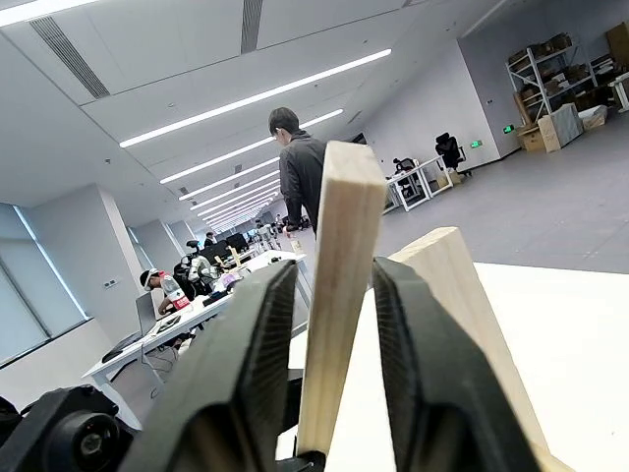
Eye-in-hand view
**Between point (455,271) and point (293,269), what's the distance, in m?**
Estimated: 0.119 m.

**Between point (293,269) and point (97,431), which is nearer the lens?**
Point (293,269) is nearer.

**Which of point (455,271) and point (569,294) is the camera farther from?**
The more distant is point (569,294).

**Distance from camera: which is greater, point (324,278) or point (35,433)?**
Point (35,433), it's more distant.

